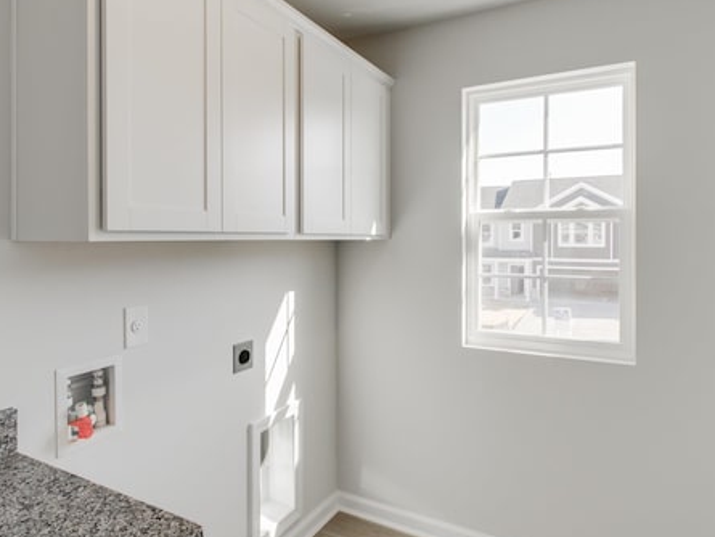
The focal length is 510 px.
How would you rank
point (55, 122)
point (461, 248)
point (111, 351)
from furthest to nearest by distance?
point (461, 248), point (111, 351), point (55, 122)

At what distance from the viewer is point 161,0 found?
1.31 metres

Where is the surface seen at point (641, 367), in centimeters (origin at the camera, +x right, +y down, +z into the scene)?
(116, 40, 216)

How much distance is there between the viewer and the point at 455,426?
2.55 m

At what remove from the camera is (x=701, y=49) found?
1.99 meters

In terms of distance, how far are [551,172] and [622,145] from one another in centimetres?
30

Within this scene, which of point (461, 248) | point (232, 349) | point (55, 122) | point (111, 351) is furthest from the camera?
point (461, 248)

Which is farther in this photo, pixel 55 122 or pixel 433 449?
pixel 433 449

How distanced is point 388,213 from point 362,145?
41 centimetres

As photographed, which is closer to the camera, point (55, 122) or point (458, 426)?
point (55, 122)

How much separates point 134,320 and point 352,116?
49.7 inches

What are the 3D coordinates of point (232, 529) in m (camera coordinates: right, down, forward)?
(-0.51, 1.05, 2.09)

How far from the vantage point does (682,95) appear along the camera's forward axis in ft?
6.64

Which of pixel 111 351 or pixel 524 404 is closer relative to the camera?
pixel 111 351

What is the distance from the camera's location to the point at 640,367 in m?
2.16

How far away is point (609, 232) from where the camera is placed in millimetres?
2254

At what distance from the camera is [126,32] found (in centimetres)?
122

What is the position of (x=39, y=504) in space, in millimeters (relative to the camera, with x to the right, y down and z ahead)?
(-681, 502, 1095)

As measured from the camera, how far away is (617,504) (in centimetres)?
223

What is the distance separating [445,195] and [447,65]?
0.63 m

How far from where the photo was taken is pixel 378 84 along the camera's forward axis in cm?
249

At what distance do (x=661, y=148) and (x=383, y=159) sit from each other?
3.89 ft

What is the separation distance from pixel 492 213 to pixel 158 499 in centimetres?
184
